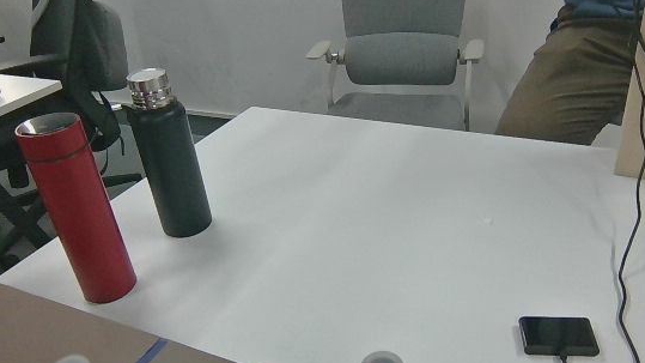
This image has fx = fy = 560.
Input: Can you tell me whether the dark bottle near (171, 159) or the phone near (559, 334) is closer to the camera?
A) the dark bottle
B) the phone
Output: B
Input: Does the width of the dark bottle near (171, 159) exceed 0.03 m?
A) Yes
B) No
Output: A
Input: wondering how long the dark bottle near (171, 159) is
A) 0.403 m
B) 0.235 m
C) 0.080 m
D) 0.137 m
Output: B
Input: The dark bottle near (171, 159) from the red bottle near (75, 209), distance?
A) 0.088 m
B) 0.030 m
C) 0.151 m
D) 0.051 m
Output: C
Input: How far away from the viewer does the red bottle near (75, 209) sit?
A) 1.022 m
B) 0.614 m
C) 0.368 m
Output: B
